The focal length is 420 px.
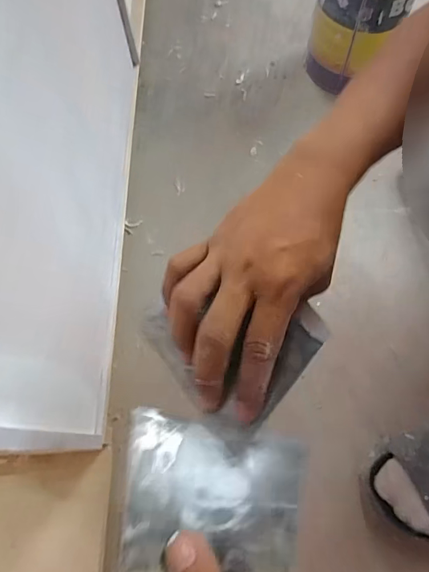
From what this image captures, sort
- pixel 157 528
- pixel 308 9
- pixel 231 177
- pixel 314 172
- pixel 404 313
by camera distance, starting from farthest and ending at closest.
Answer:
pixel 308 9 → pixel 231 177 → pixel 404 313 → pixel 314 172 → pixel 157 528

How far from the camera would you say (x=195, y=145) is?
2.330ft

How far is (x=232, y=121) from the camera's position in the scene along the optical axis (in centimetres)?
72.8

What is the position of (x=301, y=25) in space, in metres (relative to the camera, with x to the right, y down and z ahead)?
(0.179, -0.545, 0.788)

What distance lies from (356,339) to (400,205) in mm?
245

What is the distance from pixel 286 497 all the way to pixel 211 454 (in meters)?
0.051

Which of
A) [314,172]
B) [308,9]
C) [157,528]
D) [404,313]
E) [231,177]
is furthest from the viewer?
[308,9]

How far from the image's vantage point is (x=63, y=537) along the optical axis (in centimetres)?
51.4

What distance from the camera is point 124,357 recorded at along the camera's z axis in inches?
23.12

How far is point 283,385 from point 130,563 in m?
0.114

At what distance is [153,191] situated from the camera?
0.671 m

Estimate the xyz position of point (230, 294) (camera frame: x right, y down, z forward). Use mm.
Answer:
(11, 3, 253)

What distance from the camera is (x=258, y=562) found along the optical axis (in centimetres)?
24.6

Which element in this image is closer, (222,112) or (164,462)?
(164,462)

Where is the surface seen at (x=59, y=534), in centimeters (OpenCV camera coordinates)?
(-15.8, 25.4, 51.5)

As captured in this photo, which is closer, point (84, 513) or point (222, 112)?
point (84, 513)

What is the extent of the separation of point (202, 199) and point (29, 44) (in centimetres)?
32.2

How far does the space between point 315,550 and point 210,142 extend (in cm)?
59.3

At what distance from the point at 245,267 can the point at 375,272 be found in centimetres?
42.6

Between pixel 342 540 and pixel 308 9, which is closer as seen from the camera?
pixel 342 540

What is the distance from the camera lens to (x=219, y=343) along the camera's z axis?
249 mm

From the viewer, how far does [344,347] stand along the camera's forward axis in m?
0.582

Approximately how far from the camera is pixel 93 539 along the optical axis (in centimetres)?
51.4
